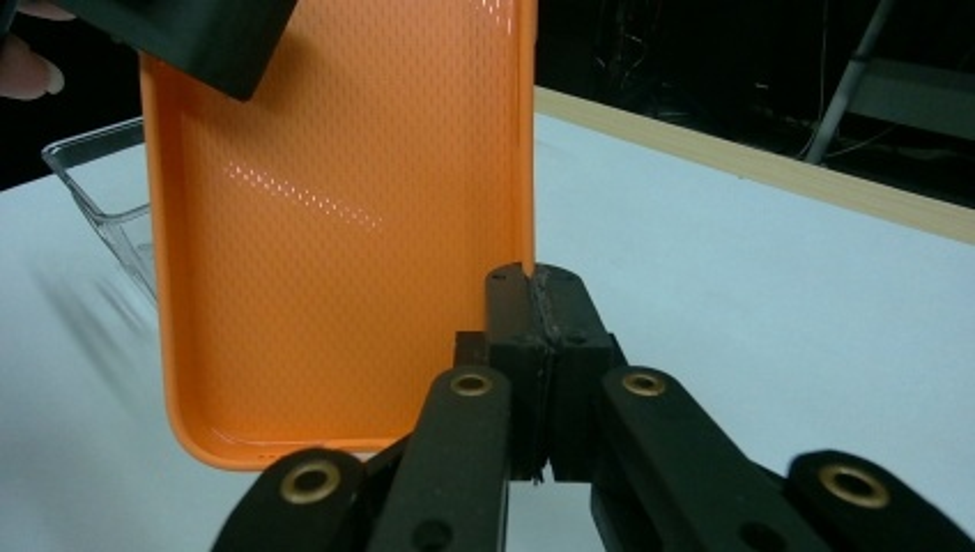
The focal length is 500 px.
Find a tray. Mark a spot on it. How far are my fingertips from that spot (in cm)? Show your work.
Where the fingertips would meet: at (526, 304), depth ≈ 11.2 cm
Tray: at (339, 189), depth ≈ 10.8 cm
Forward = object depth − fingertip depth = 10.8 − 11.2 = -0.4 cm
Right of the fingertips ≈ -4.1 cm
Down from the fingertips ≈ -2.5 cm
Straight-line distance = √(forward² + right² + down²) = √((-0.4)² + (-4.1)² + (-2.5)²) = 4.8 cm
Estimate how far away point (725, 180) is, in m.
0.359
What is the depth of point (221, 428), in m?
0.111
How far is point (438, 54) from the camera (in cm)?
10.5
